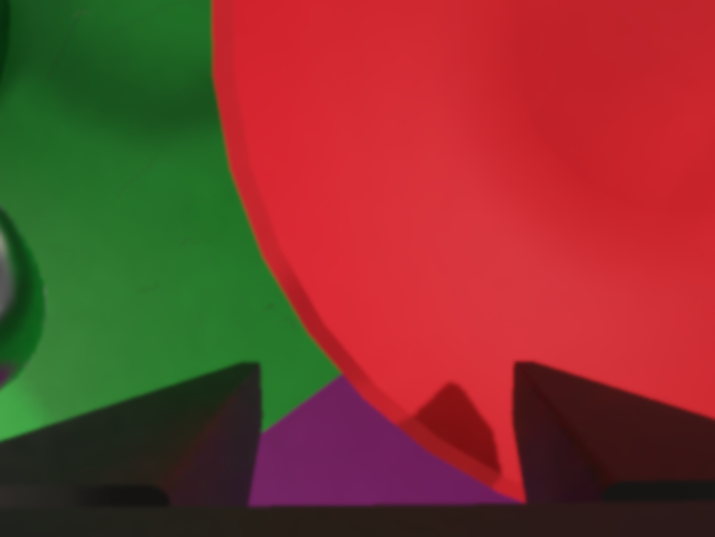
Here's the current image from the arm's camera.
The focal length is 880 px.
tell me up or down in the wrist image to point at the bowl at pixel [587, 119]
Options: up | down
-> up
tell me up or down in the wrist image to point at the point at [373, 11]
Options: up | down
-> up
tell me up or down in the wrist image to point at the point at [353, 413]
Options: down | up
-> down
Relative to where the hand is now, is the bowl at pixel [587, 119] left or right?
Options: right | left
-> right
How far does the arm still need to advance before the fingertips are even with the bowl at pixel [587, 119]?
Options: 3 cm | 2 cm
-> 3 cm
